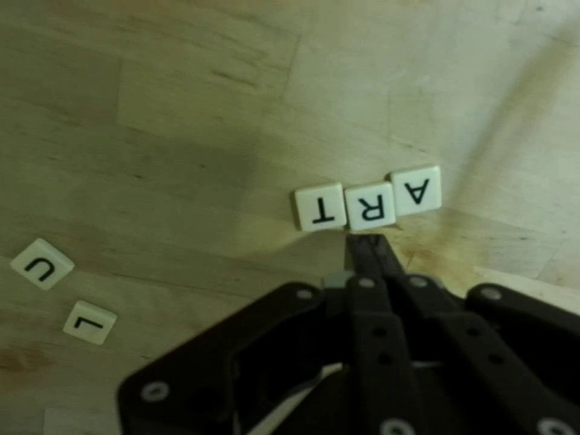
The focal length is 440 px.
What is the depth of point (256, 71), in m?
0.154
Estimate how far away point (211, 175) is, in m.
0.172
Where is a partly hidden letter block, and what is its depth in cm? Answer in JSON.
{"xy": [90, 321], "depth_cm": 20.0}
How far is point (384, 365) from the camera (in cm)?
8.6
